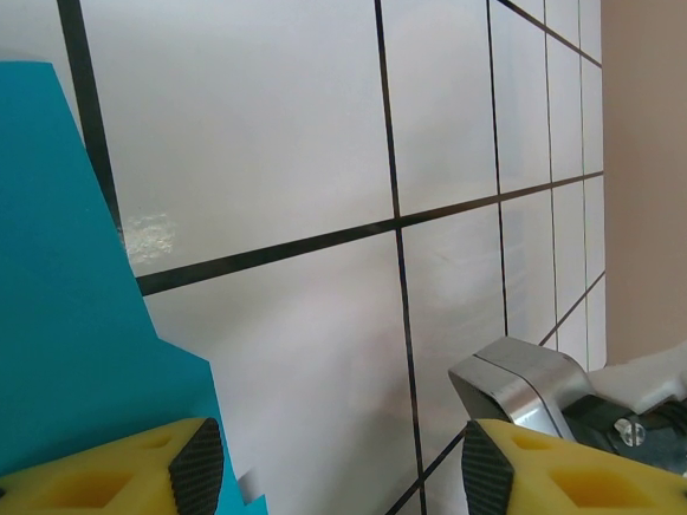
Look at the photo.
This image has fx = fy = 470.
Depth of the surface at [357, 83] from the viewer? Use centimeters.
Roughly 14.6 cm.
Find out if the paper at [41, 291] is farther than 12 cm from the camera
no
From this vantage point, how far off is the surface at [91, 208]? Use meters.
I'd estimate 0.083 m.
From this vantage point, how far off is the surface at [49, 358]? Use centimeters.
Estimated at 7.7 cm.
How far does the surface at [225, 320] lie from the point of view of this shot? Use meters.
Depth: 0.107 m.
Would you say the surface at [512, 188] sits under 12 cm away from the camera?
no
